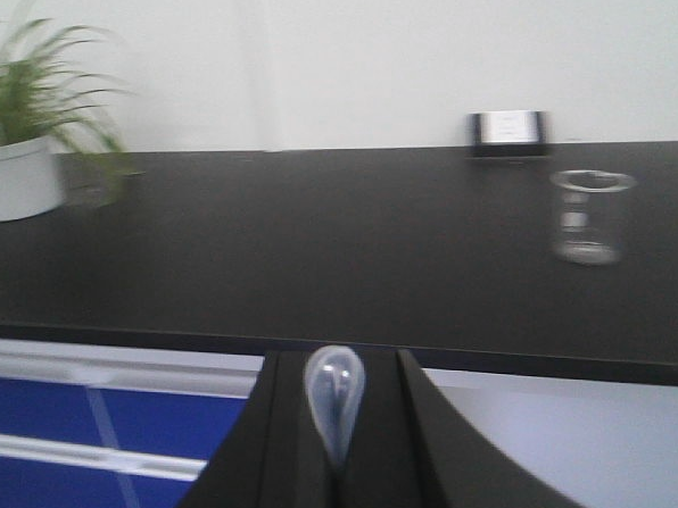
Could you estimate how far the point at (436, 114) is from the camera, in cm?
~117.1 cm.
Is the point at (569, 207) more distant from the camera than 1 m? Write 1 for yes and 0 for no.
0
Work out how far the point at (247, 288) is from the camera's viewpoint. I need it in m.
~0.683 m.
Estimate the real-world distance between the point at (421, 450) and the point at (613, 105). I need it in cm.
~118.0 cm.
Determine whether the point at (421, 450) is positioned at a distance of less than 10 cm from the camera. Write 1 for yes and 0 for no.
1
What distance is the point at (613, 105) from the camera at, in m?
~1.095 m.
